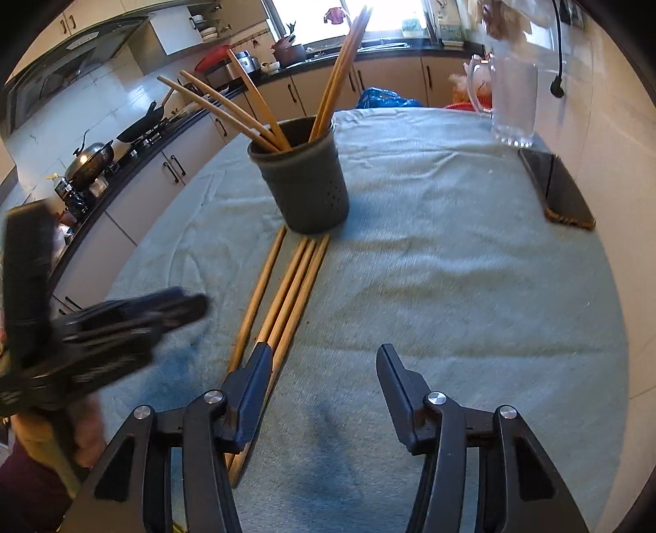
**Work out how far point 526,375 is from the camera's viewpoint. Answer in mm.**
125

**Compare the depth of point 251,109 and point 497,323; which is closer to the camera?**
point 497,323

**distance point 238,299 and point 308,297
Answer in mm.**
73

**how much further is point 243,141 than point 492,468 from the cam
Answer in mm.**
467

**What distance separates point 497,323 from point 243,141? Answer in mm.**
607

